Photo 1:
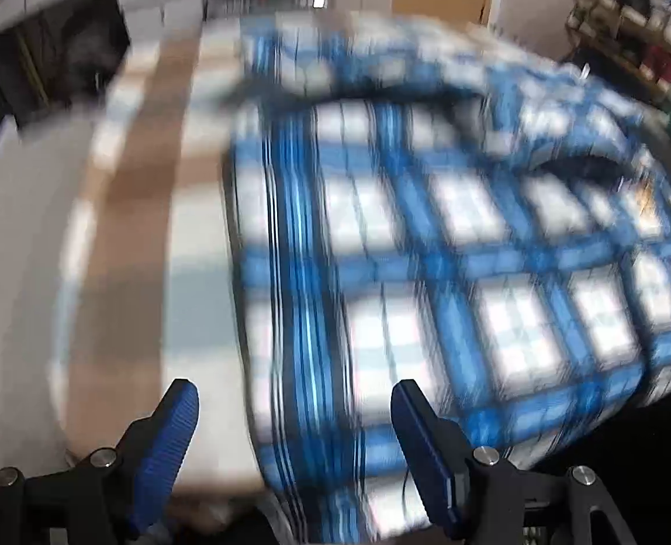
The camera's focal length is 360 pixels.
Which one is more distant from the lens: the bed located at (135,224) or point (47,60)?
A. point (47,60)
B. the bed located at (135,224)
A.
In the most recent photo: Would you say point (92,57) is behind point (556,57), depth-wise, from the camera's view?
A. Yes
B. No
B.
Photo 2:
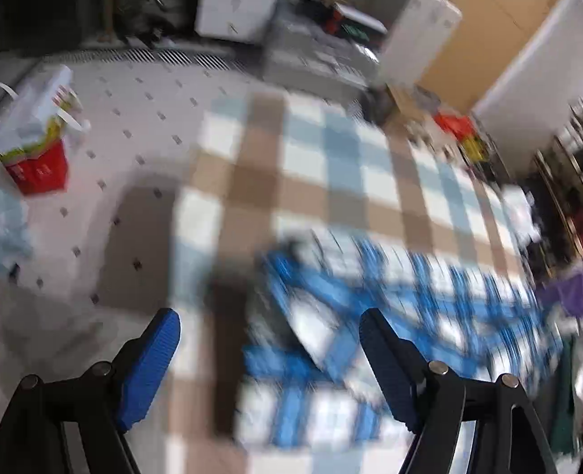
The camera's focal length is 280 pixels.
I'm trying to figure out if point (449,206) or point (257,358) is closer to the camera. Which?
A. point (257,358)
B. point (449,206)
A.
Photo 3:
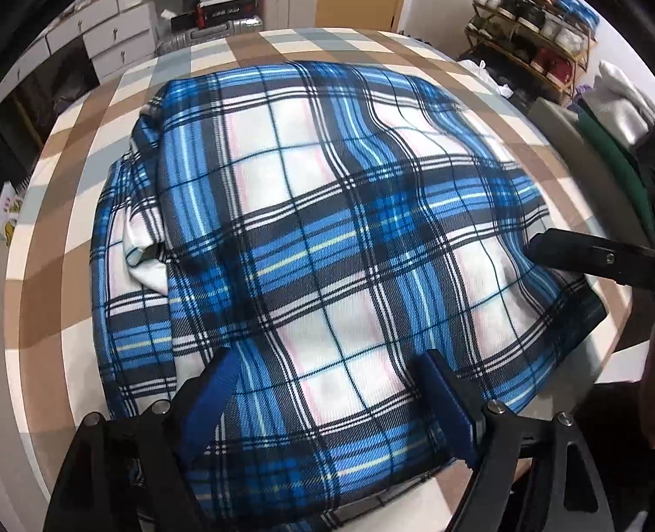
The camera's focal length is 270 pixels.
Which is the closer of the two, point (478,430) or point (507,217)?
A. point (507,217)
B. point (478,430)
B.
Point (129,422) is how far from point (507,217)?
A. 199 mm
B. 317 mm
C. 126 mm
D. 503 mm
A.
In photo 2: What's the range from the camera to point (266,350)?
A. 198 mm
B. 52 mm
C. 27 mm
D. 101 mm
A.
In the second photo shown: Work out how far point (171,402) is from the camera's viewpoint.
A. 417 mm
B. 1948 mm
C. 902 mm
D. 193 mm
D.
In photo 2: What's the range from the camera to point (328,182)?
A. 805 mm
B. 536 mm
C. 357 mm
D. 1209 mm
C.
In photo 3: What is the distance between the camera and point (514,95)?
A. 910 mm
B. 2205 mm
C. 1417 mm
A.
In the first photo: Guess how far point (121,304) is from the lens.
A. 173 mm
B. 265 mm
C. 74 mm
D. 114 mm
A.
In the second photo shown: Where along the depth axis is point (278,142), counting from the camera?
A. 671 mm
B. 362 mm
B.
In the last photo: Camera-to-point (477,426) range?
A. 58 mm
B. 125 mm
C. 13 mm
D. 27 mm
A.
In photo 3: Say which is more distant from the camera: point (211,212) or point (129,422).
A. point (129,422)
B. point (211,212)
B.
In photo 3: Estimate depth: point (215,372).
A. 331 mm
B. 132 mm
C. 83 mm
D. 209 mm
C.
